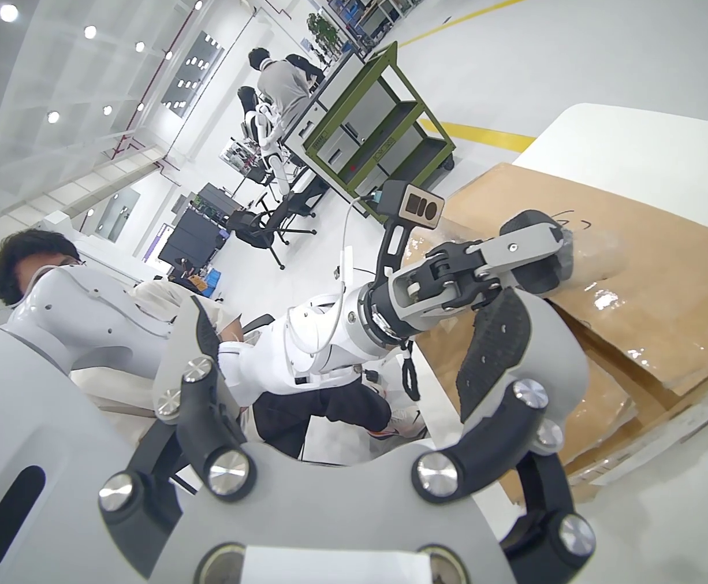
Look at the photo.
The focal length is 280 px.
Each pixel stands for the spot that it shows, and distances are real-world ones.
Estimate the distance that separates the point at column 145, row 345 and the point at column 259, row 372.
0.19m
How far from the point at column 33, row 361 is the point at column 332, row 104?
1.94m
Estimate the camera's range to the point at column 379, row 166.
1.92m
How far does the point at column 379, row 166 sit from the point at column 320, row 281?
1.02m
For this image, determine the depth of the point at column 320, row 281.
2.33m
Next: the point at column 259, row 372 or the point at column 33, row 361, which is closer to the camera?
the point at column 33, row 361
